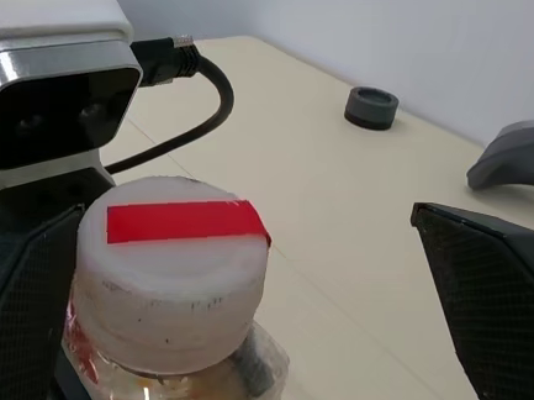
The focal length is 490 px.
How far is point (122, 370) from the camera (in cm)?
10.1
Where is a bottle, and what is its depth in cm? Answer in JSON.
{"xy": [178, 369], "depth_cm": 9.8}
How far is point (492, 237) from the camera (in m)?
0.078
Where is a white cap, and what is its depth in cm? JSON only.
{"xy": [167, 308], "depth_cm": 8.8}
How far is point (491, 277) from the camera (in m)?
0.076
